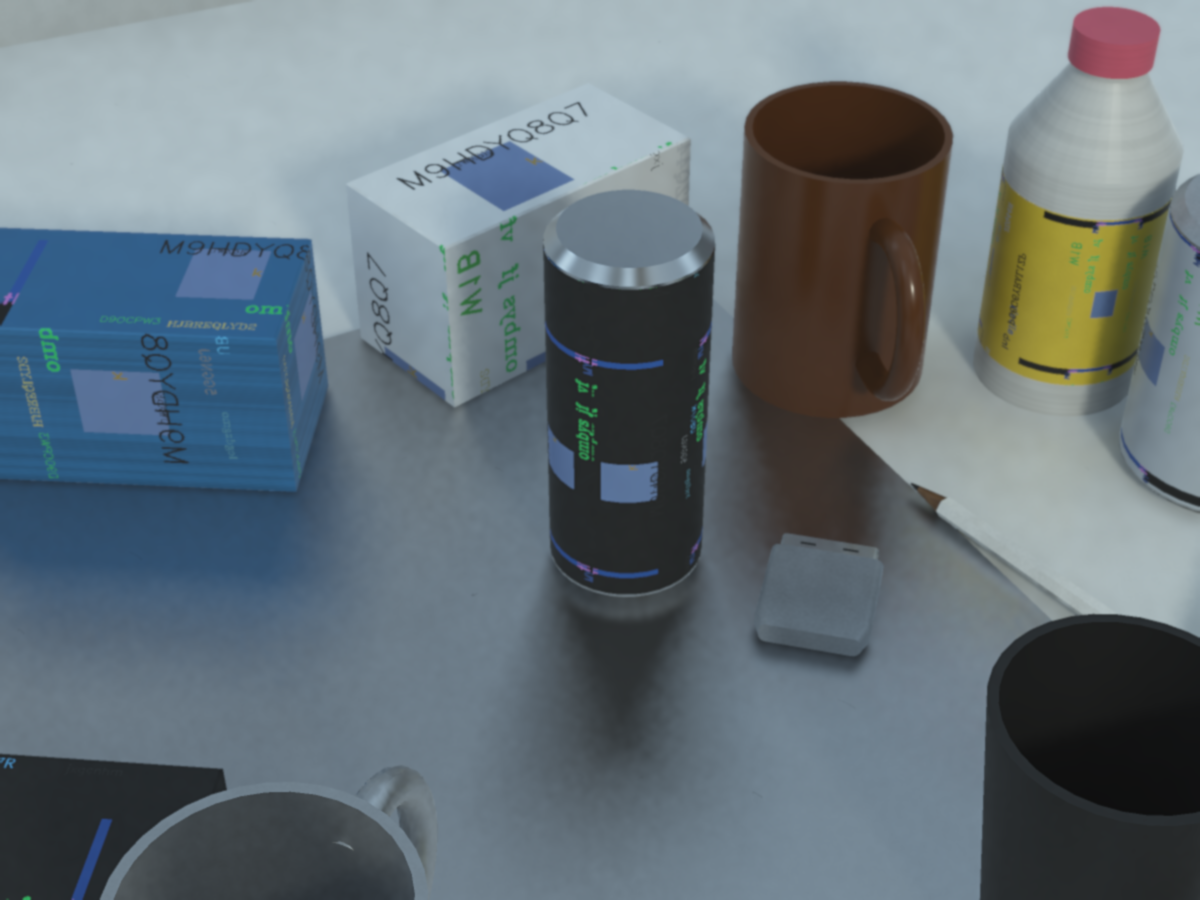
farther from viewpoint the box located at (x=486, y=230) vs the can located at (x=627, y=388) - The box
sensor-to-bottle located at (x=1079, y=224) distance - 67 centimetres
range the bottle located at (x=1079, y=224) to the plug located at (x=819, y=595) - 17 centimetres
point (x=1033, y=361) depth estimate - 71 centimetres
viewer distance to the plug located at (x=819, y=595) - 63 centimetres
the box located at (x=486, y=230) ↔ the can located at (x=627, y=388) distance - 13 centimetres
